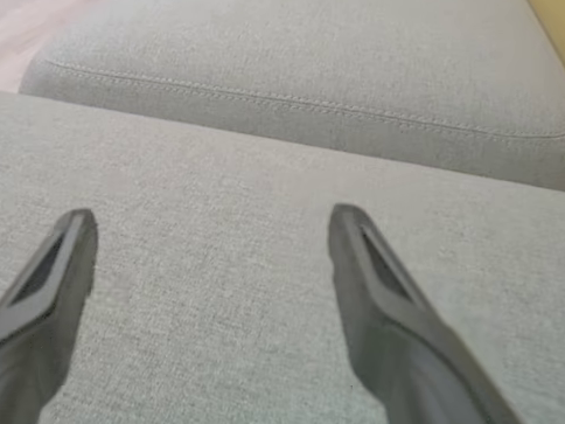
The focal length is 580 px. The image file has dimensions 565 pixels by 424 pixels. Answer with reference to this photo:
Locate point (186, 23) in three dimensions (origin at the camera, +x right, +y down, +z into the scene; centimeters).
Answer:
(-9.9, -19.4, 57.7)

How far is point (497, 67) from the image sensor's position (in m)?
0.559

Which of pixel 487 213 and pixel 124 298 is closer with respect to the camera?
pixel 124 298

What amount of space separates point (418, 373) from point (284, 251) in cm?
18.2

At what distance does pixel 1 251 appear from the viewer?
23.8 cm

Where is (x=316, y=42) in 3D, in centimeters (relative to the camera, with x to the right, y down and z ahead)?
(3.3, -16.4, 55.9)

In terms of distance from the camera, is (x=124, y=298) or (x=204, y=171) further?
(x=204, y=171)

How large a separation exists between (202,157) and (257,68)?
0.217 m

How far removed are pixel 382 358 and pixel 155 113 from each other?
47.2 cm

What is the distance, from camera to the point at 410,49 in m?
0.559

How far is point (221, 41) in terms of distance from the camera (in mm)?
554

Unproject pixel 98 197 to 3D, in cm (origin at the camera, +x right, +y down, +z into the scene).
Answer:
(-9.2, -0.7, 28.0)

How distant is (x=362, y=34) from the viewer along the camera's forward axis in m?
0.574

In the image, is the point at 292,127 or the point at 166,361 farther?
the point at 292,127

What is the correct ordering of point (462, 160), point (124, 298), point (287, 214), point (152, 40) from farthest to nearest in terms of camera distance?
point (152, 40)
point (462, 160)
point (287, 214)
point (124, 298)

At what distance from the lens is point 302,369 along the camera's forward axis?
20.7 cm

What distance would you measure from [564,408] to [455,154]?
31.7cm

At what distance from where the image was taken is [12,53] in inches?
54.52

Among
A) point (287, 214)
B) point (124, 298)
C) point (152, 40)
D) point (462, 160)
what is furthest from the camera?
point (152, 40)

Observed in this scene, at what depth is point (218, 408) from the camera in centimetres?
18.9

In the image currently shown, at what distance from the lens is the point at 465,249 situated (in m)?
0.280

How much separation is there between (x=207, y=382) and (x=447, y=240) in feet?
0.470

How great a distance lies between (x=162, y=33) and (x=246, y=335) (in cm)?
42.6
